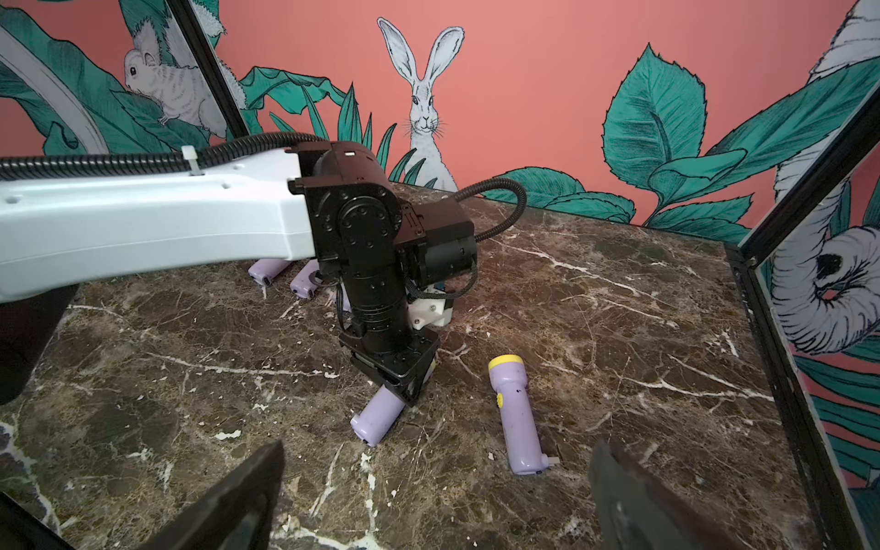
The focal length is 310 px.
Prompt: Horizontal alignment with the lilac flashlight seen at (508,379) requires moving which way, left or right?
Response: Right

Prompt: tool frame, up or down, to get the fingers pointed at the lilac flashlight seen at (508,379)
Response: Down

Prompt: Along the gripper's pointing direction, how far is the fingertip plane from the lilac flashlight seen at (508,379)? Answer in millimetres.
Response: 225 millimetres

